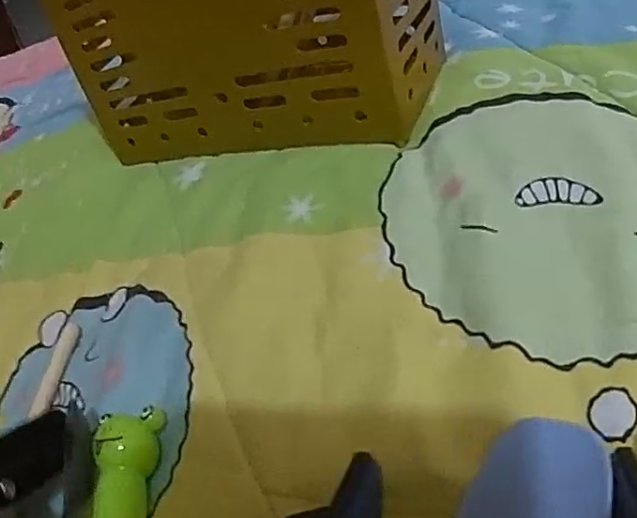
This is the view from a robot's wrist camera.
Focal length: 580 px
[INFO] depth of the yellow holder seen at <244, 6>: 0.19 meters
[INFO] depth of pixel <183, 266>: 0.20 meters
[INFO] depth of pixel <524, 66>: 0.22 meters
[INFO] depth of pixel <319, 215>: 0.19 meters
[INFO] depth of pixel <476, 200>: 0.17 meters
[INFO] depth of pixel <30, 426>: 0.16 meters
